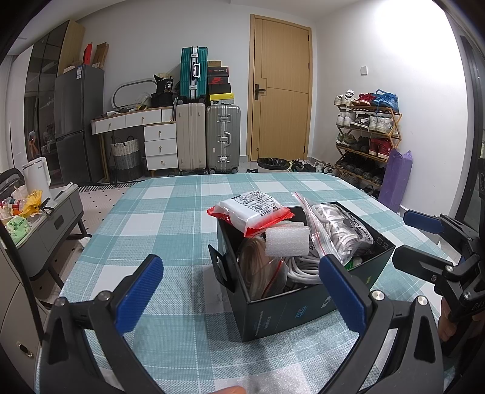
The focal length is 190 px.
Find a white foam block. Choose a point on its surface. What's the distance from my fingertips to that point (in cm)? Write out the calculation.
Where the fingertips would meet: pixel (241, 250), depth: about 13.1 cm
White foam block: pixel (286, 242), depth: about 13.5 cm
Forward = object depth - fingertip depth = 13.5 - 13.1 = 0.4 cm
Right of the fingertips: about 3.4 cm
Down from the fingertips: about -0.4 cm
Straight-line distance = sqrt(forward^2 + right^2 + down^2) = sqrt(0.4^2 + 3.4^2 + (-0.4)^2) = 3.4 cm
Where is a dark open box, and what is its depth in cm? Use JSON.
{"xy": [281, 312], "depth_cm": 12.3}
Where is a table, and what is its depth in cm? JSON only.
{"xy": [170, 218], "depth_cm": 32.8}
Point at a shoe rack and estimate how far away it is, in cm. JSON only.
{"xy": [367, 136], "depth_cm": 136.9}
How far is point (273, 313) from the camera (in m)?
0.121
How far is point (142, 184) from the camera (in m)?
0.482
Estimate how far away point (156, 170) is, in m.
1.842
